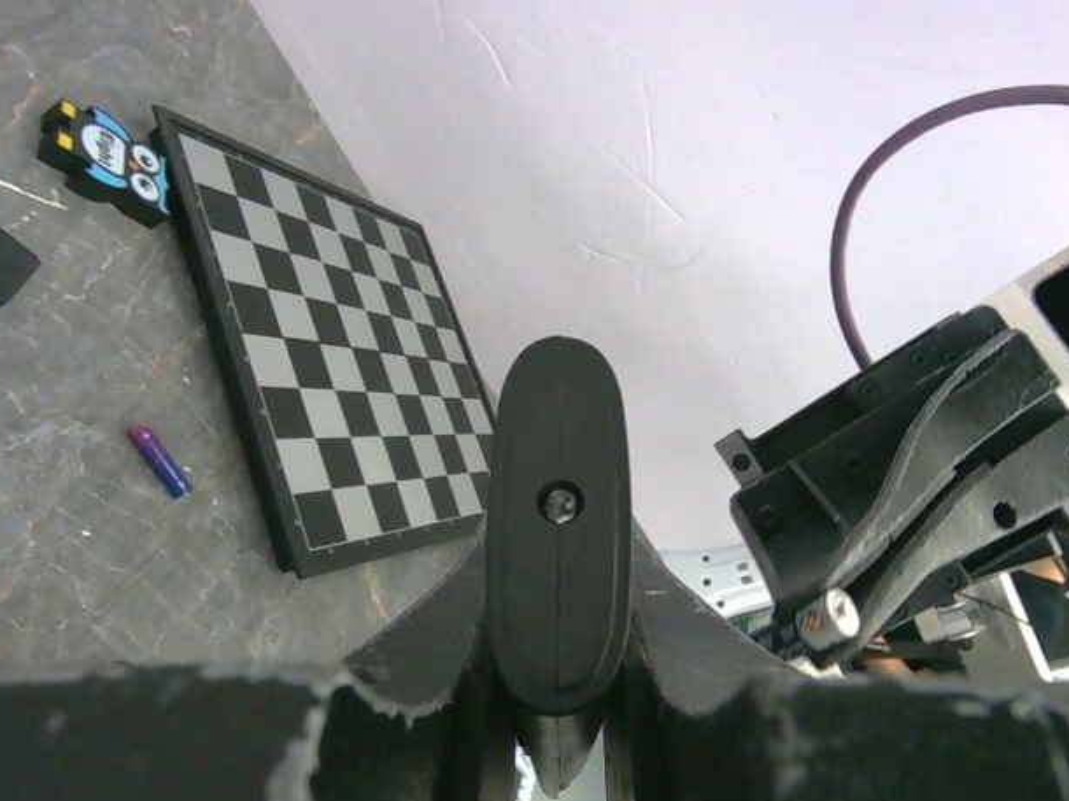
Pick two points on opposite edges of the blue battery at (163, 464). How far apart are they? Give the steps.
Real span ≈ 4.4 cm
Endpoints: (133, 426), (186, 493)
Span in pixels = sqrt((186 - 133)^2 + (493 - 426)^2) = 85 px
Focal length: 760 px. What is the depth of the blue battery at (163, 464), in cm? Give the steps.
Depth = focal length * real span / span in pixels = 760 * 4.4 / 85 = 39.3 cm
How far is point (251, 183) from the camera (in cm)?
53.7
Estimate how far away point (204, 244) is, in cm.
46.9
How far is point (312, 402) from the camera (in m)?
0.503
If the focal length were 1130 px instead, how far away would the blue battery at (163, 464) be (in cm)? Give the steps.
Depth = focal length * real span / span in pixels = 1130 * 4.4 / 85 = 58.5 cm
